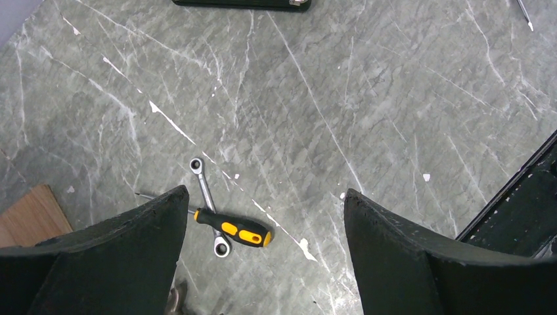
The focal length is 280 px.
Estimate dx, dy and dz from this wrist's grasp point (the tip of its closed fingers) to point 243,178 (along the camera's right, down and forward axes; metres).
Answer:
(-0.041, 0.008, 0.237)

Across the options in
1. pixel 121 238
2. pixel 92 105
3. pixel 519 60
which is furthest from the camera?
pixel 92 105

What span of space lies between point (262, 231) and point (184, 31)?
314mm

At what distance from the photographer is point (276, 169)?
38.1cm

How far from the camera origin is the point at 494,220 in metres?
0.34

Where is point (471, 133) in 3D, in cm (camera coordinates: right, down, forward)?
(24.2, -3.2, 35.0)

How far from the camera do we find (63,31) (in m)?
0.46

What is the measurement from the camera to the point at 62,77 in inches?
17.55

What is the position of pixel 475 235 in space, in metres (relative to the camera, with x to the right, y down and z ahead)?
(0.237, 0.091, 0.337)

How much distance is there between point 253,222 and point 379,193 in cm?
16.3

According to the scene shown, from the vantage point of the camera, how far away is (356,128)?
37.1 cm

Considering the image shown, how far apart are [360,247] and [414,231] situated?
0.107 ft

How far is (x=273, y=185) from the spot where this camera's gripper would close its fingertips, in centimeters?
23.1

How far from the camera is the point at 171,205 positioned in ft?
0.40

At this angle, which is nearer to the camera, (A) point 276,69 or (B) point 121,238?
(B) point 121,238

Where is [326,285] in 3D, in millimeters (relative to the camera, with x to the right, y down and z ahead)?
(61, 159, 357)

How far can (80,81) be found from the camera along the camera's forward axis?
44.0 centimetres

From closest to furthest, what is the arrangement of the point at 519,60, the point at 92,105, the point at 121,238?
the point at 121,238
the point at 519,60
the point at 92,105

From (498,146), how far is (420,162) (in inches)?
3.71

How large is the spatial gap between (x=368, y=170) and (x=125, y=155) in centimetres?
34.4

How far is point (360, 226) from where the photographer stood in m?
0.12

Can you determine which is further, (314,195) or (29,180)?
(29,180)

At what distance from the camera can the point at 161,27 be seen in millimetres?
429

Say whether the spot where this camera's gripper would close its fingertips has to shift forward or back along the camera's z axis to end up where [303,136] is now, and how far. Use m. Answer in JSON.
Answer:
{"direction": "forward", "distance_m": 0.231}

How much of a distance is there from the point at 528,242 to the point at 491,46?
0.24 metres

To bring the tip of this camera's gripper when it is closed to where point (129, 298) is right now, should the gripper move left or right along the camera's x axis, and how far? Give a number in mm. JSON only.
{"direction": "left", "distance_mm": 40}

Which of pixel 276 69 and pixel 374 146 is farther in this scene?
pixel 276 69
